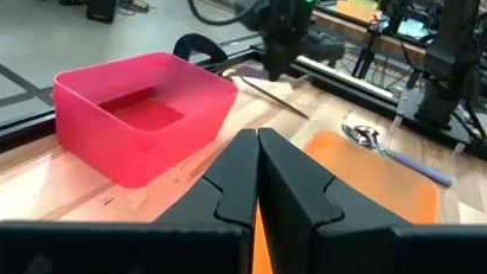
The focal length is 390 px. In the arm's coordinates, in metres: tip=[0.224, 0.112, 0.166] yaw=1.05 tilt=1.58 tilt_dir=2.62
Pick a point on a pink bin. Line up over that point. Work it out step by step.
Pink bin: at (146, 114)
Spot straight below the gripper: below the picture
Offset right in the picture: about -0.069 m
Offset up in the picture: about 0.337 m
Picture right, in the arm's axes = (cos(yaw), sin(yaw)) = (cos(1.05), sin(1.05)) = (0.498, 0.867)
Picture up, in the arm's axes = (-sin(yaw), cos(yaw)) = (-0.867, 0.498)
Move = offset right * picture right + offset up * picture up = -0.069 * (0.498, 0.867) + 0.337 * (-0.867, 0.498) = (-0.327, 0.108) m
New position = tip + move = (0.224, 0.112) + (-0.327, 0.108) = (-0.103, 0.220) m
Distance to move = sqrt((-0.327)^2 + 0.108^2) = 0.344 m
Lined up to begin with (within 0.02 m)? 0.344 >= 0.02, so no
